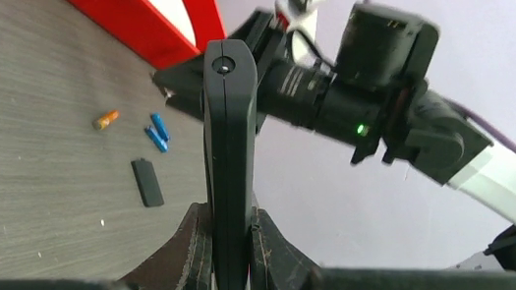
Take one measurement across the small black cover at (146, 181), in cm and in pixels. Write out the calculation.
Real span ≈ 5.7 cm
Opposite edges: (140, 159), (154, 205)
Span in the image = √((154 - 140)² + (205 - 159)²) = 48 px
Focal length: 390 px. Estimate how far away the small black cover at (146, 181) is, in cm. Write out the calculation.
Distance from the camera = focal length · real span / span in the image = 390 · 5.7 / 48 = 46.3 cm
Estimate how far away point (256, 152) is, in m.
0.890
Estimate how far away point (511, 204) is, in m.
0.365
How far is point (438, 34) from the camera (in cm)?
29.6
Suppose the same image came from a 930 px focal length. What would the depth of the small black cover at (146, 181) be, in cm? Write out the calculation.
Distance from the camera = focal length · real span / span in the image = 930 · 5.7 / 48 = 110.4 cm
